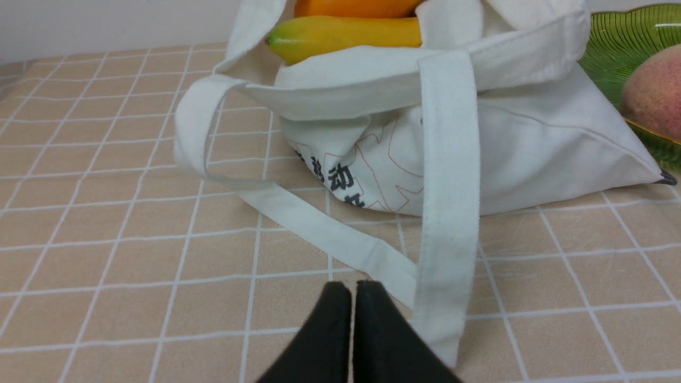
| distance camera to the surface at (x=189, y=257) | 30.6 centimetres. |
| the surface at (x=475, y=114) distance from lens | 20.5 centimetres. |
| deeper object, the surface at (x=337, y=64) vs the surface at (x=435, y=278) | The surface at (x=337, y=64). |
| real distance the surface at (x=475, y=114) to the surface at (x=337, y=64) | 9.7 centimetres. |
